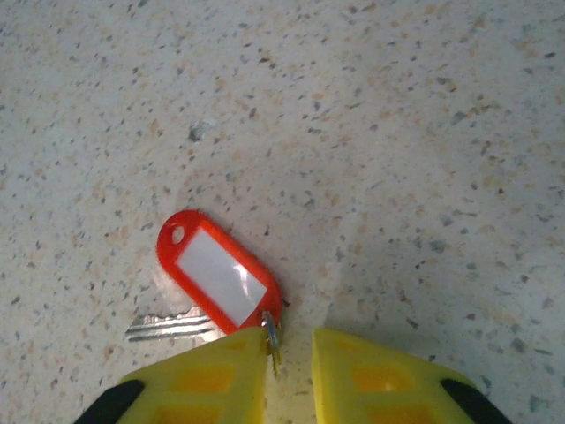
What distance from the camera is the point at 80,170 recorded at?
12.9cm

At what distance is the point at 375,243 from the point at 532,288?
0.038 m

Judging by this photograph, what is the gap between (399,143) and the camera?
9.7 cm

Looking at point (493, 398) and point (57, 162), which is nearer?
point (493, 398)

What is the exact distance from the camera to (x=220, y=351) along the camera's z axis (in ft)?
0.250

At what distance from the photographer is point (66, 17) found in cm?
14.6

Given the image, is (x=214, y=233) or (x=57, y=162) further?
(x=57, y=162)

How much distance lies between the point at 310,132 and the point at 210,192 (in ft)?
0.121

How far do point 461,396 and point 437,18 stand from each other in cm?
9.9

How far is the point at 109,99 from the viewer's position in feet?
0.431

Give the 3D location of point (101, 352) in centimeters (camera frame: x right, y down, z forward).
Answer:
(-6.1, 4.6, 11.4)

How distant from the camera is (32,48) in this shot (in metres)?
0.149

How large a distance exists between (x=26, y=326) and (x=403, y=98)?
0.151m

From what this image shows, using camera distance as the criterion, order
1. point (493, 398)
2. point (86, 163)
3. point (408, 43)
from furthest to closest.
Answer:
1. point (86, 163)
2. point (408, 43)
3. point (493, 398)

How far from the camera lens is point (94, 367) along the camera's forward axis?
0.114 meters

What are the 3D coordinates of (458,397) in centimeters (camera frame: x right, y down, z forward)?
(3.0, 3.1, 5.8)

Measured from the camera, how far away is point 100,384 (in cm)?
11.2

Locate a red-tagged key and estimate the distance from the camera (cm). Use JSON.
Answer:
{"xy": [222, 278], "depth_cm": 10.6}
